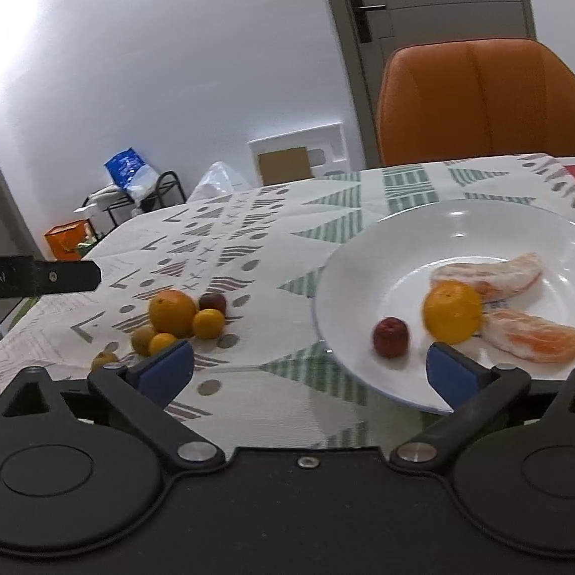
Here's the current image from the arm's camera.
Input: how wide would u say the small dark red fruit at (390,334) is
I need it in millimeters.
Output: 23
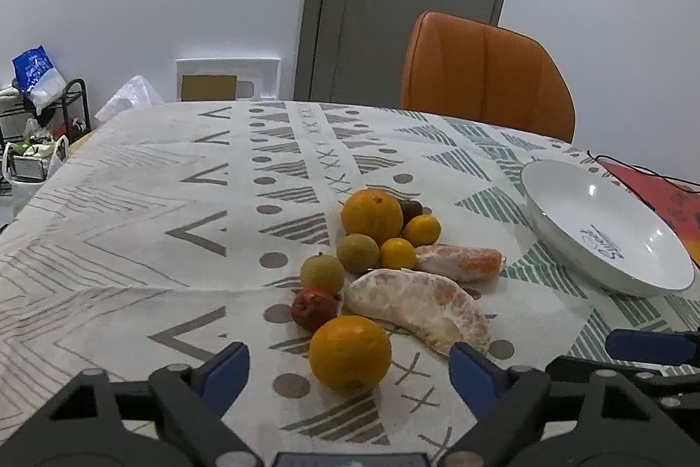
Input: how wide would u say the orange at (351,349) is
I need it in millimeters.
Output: 39
